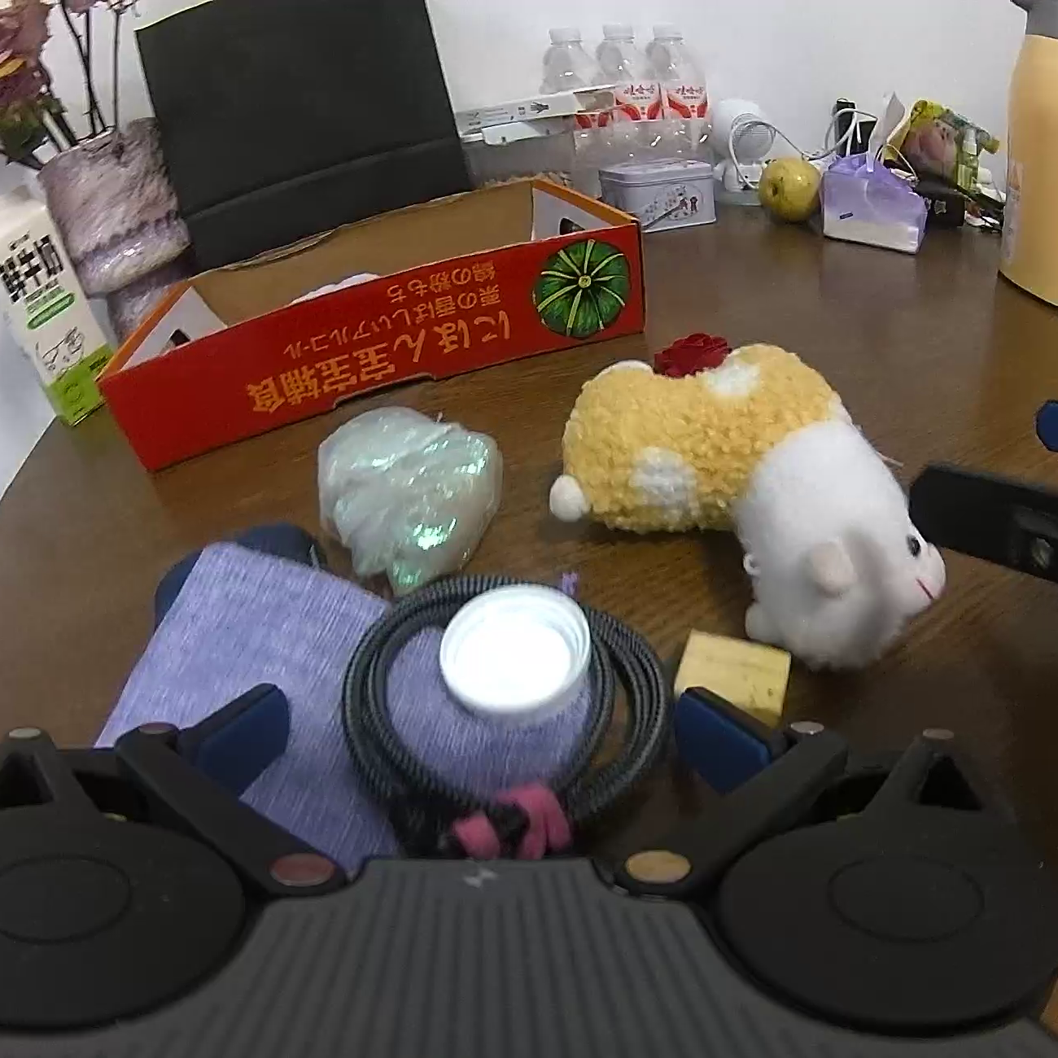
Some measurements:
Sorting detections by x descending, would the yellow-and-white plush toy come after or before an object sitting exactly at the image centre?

before

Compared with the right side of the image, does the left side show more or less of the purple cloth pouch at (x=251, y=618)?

more

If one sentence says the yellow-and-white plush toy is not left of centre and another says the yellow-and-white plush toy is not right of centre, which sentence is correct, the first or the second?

the first

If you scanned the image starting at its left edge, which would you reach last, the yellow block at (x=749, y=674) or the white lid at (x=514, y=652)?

the yellow block

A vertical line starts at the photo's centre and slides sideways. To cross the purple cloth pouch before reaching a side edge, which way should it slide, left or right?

left

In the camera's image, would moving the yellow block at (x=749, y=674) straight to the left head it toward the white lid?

yes

